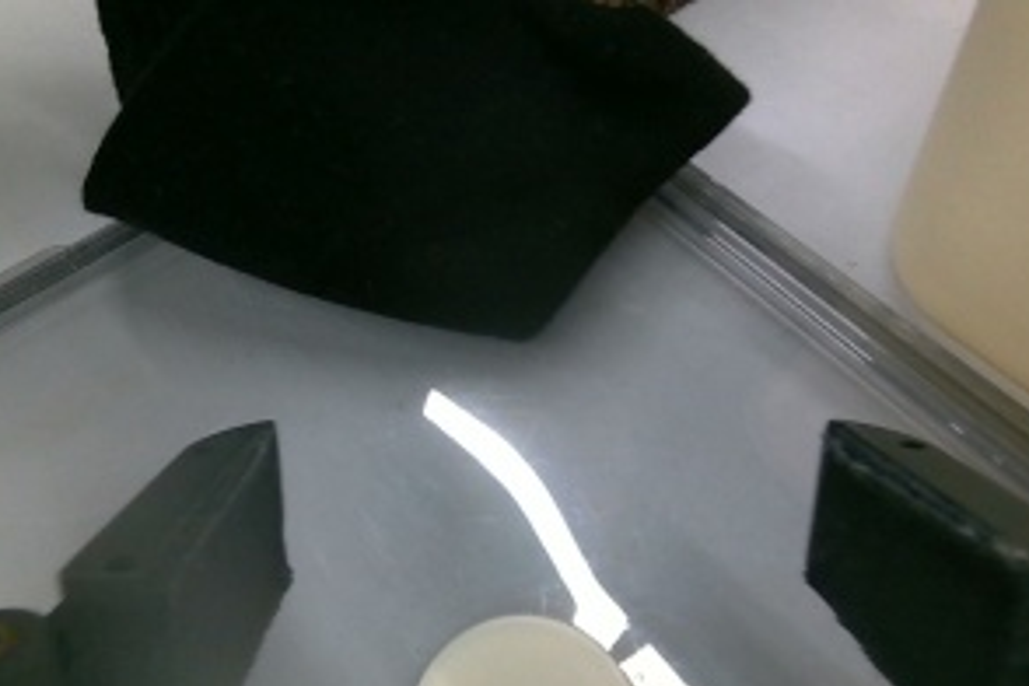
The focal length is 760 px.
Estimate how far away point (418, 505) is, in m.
0.14
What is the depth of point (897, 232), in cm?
14.9
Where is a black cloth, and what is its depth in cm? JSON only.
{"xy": [404, 152], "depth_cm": 14.2}
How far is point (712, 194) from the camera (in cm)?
17.0
